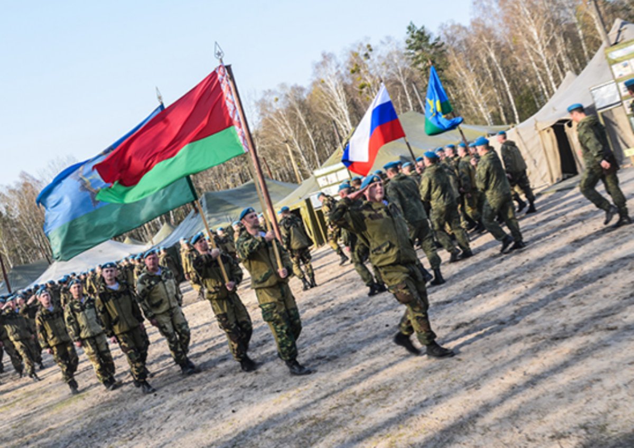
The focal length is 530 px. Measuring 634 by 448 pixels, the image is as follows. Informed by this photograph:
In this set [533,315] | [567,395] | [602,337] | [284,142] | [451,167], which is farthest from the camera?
[284,142]

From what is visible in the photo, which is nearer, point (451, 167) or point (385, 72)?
point (451, 167)

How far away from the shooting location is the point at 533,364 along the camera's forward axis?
14.8 feet

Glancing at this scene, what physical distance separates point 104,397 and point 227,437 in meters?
4.68

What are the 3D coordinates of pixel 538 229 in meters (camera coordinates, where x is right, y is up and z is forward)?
(4.31, -0.11, 10.42)

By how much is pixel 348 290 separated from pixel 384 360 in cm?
500

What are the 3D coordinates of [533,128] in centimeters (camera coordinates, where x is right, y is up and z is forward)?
(708, 313, 1745)

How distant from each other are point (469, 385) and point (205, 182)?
65.4 m

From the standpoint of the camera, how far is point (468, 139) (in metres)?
25.7

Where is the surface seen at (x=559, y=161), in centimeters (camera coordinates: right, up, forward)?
(769, 197, 1698)

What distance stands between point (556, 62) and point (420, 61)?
682 inches

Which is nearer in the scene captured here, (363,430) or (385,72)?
(363,430)

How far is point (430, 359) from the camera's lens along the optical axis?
5.53 metres

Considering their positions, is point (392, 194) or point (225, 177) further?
point (225, 177)

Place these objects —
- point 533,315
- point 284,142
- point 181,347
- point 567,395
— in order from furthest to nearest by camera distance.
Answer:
1. point 284,142
2. point 181,347
3. point 533,315
4. point 567,395

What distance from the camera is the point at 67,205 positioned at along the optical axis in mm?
9719

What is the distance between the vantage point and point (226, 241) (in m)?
18.1

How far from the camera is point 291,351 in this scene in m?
6.45

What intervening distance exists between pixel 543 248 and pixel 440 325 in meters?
3.17

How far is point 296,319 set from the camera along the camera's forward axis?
6547mm

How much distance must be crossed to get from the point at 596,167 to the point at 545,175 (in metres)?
9.96

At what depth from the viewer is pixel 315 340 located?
7.93m

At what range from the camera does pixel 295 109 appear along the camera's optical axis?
6112cm
